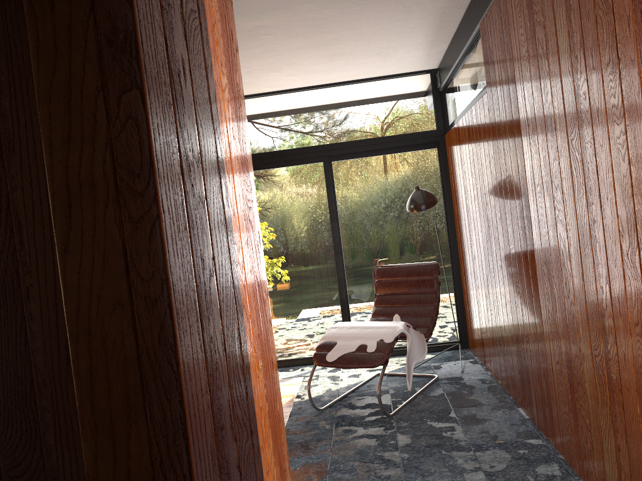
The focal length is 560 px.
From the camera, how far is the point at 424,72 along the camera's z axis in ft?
16.6

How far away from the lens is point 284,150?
203 inches

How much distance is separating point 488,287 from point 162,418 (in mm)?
3515

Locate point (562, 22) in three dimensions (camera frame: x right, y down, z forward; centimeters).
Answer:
(92, -83, 212)

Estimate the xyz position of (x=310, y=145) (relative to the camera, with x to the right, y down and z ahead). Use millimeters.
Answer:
(-96, -883, 5166)

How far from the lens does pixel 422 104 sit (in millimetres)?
5079

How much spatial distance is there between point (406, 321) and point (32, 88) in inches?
137

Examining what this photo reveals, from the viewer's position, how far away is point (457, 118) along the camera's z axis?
446 centimetres

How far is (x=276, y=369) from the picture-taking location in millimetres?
1481

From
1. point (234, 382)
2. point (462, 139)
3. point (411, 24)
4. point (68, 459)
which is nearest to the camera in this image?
point (234, 382)

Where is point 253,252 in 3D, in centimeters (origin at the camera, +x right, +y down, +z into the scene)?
(-16, 3, 136)

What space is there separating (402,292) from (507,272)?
1.30m

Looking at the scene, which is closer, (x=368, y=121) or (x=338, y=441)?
(x=338, y=441)

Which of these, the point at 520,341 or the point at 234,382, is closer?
the point at 234,382

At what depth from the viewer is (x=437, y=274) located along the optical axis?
175 inches

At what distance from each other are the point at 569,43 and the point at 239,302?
1675mm

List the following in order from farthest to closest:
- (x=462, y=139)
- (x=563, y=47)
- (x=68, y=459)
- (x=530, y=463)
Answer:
(x=462, y=139) → (x=530, y=463) → (x=563, y=47) → (x=68, y=459)

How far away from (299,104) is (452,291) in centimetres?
224

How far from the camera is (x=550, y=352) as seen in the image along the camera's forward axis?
275 centimetres

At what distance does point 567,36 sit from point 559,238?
84cm

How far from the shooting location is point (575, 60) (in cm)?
203

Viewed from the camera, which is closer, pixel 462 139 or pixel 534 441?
pixel 534 441

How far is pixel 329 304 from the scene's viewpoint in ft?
17.1
